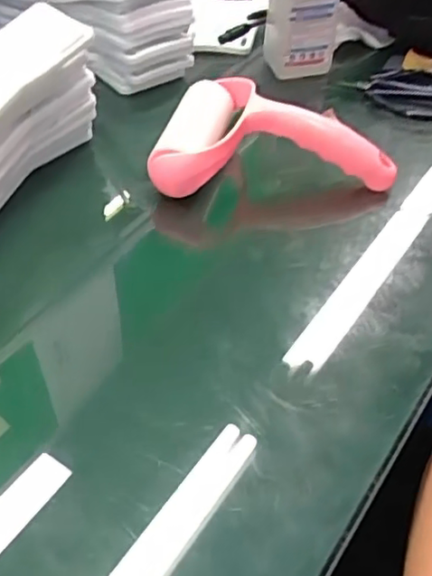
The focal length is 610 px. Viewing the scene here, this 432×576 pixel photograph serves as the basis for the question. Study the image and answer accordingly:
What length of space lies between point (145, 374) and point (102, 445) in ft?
0.61

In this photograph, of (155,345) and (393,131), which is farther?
(155,345)

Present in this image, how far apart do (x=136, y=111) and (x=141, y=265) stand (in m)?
0.52

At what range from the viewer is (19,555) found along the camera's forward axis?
1.24 metres

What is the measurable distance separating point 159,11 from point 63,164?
0.15 meters

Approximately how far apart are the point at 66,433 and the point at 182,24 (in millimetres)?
893

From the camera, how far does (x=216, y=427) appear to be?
135.8cm

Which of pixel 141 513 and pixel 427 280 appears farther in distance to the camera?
pixel 141 513

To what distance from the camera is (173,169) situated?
443mm

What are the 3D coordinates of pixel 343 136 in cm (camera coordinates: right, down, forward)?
(9.2, -11.0, 46.6)

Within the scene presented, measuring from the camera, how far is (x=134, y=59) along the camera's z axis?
1.820 feet

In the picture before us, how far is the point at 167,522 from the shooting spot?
1082 millimetres

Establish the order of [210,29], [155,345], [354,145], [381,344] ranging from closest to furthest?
[381,344] → [354,145] → [210,29] → [155,345]

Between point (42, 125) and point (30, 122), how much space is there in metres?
0.01

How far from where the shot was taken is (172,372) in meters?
1.28

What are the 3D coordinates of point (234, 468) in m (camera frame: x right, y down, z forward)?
(0.035, 0.350, 1.170)

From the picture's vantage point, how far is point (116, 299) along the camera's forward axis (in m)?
1.12

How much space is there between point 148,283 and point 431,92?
66.7 centimetres

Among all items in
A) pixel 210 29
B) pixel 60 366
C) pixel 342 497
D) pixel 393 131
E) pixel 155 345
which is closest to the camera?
pixel 342 497

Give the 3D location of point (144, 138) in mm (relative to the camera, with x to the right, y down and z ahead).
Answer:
(-72, -147, 611)

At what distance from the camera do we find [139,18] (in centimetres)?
53.2

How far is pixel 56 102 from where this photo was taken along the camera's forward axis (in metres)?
0.46

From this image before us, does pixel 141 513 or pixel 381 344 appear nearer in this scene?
pixel 381 344
